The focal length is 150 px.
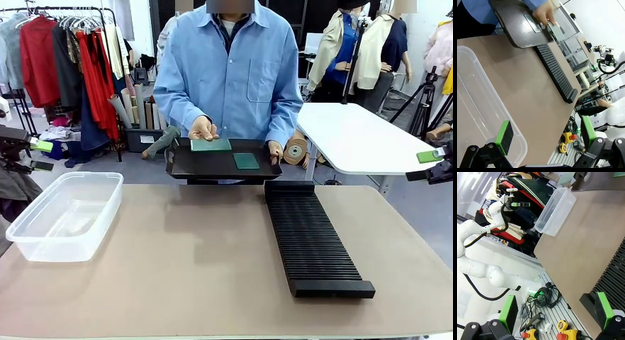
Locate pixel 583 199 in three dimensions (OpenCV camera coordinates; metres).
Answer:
(0.246, -0.337, 0.804)

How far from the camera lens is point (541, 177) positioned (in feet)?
10.028

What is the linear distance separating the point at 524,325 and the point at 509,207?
0.854 metres

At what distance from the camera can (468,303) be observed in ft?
7.000

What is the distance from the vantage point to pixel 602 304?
4.31 inches

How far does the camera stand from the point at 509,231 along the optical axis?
211.8 cm

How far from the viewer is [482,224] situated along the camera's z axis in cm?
206.5

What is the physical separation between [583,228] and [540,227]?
400mm

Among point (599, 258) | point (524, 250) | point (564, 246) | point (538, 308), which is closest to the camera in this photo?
point (599, 258)

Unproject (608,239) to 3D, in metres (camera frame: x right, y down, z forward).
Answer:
(0.255, -0.064, 0.515)

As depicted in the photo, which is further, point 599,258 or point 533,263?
point 533,263

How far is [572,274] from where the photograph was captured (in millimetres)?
631

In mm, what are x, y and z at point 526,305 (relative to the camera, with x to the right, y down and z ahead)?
(-121, 393, 1124)

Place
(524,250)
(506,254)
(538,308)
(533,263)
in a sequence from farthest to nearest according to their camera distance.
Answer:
(524,250), (533,263), (506,254), (538,308)

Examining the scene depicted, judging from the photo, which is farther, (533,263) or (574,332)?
(533,263)

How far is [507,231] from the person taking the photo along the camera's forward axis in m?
2.109

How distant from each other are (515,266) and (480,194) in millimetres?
5121

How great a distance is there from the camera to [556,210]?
0.846 meters

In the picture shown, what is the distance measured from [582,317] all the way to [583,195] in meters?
0.687

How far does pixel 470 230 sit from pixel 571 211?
0.669m

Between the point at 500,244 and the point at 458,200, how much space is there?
9.486ft

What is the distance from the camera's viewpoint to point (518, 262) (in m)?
2.159

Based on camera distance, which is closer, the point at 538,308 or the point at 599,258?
the point at 599,258
